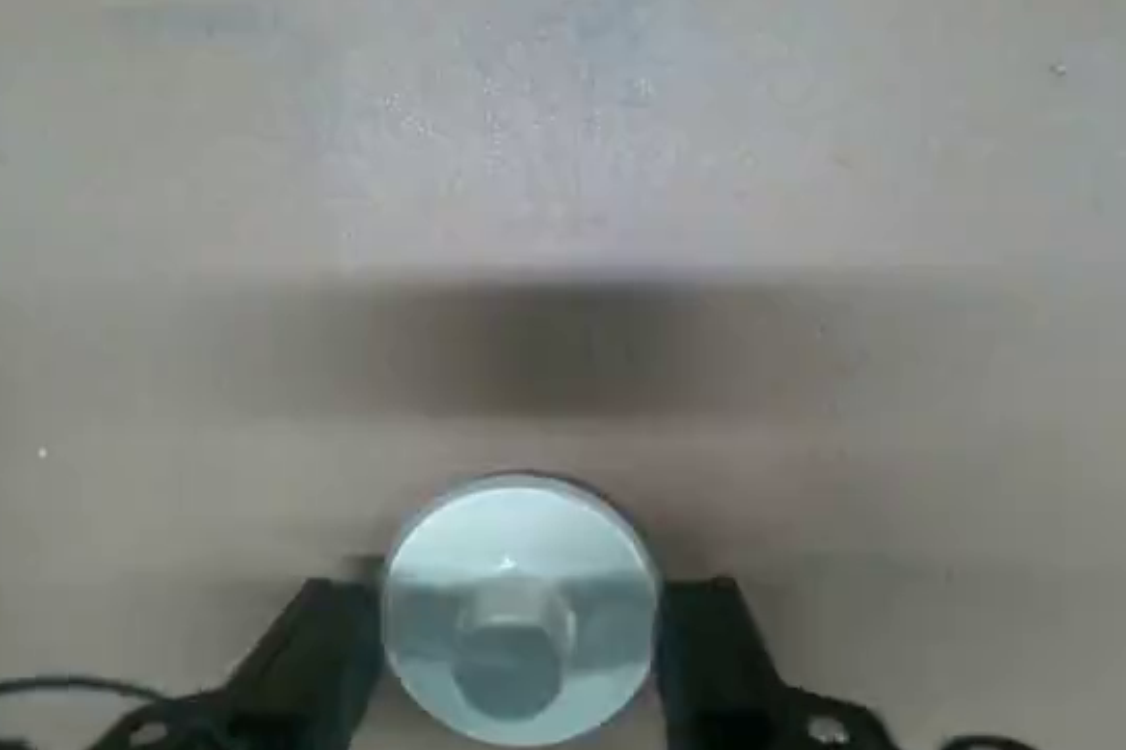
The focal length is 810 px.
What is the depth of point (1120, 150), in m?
0.164
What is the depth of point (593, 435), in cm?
17.4
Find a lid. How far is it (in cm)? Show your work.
Pixel: (518, 576)
Edges: (520, 474), (520, 744)
Apparent span = 744 - 474 = 270 px
Real span ≈ 5.8 cm
Depth = focal length * real span / apparent span = 810 * 5.8 / 270 = 17.4 cm
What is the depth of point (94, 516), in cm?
17.9
